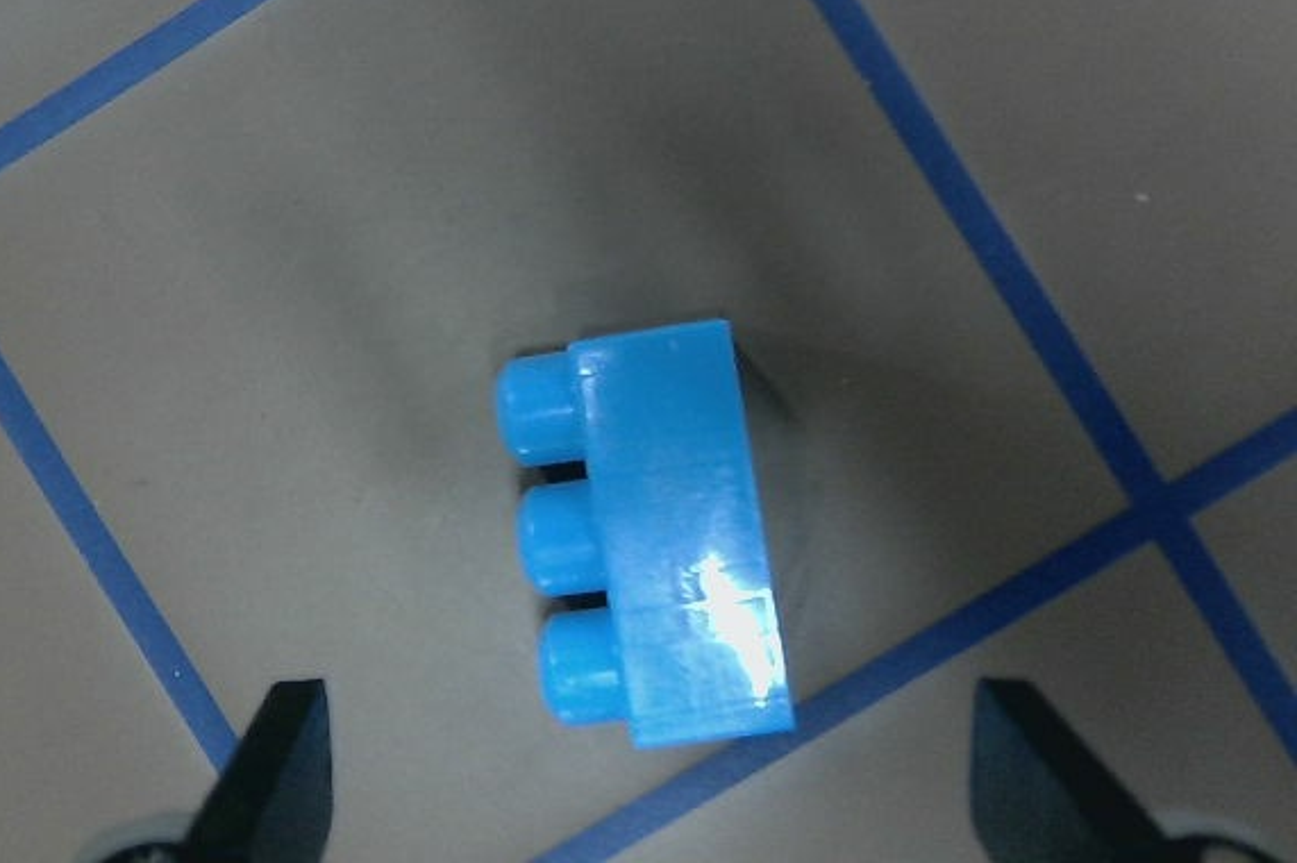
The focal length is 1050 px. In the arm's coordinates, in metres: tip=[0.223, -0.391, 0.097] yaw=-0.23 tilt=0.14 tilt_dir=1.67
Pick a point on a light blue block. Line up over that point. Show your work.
Light blue block: pixel (664, 546)
Spot straight below the gripper: (651, 593)
Gap right in the image ≈ 0.004 m
Gap up in the image ≈ 0.010 m
Image right, in the arm's axes = (cos(yaw), sin(yaw)) = (cos(-0.23), sin(-0.23)) = (0.974, -0.228)
Image up, in the arm's axes = (-sin(yaw), cos(yaw)) = (0.228, 0.974)
Move = gap right · image right + gap up · image up = 0.004 · (0.974, -0.228) + 0.010 · (0.228, 0.974) = (0.006, 0.009) m
Goal = tip + move = (0.223, -0.391) + (0.006, 0.009) = (0.229, -0.382) m
Distance to move = √(0.006² + 0.009²) = 0.011 m
Lined up before moving (within 0.02 m)? 0.011 < 0.02, so yes
